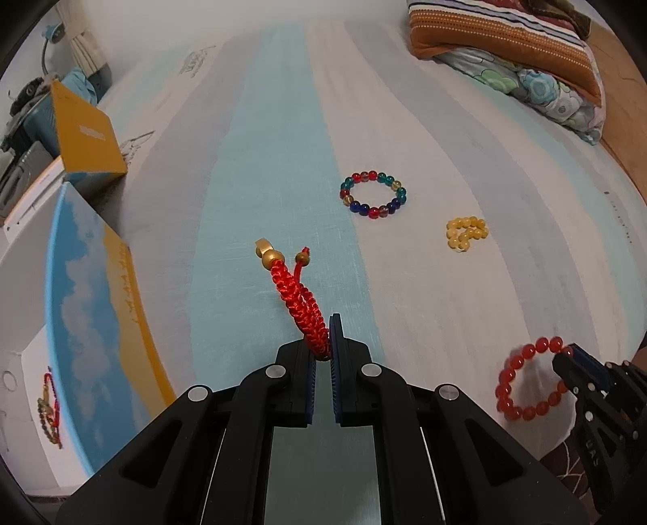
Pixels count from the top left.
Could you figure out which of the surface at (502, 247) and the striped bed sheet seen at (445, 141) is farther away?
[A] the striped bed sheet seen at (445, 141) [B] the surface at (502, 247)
A
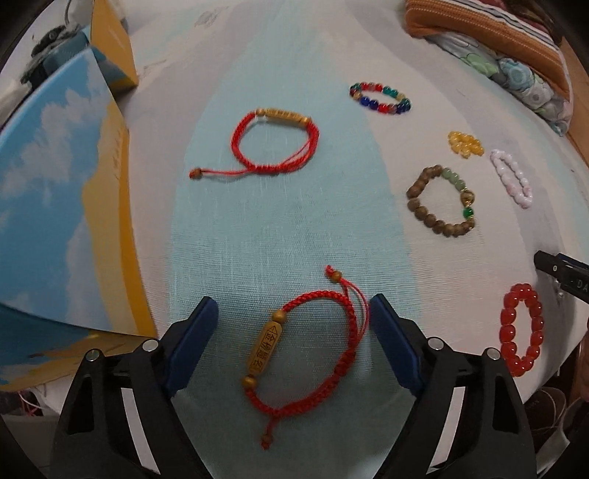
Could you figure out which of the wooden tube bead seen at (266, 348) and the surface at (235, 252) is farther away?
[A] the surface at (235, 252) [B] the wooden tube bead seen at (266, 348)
A
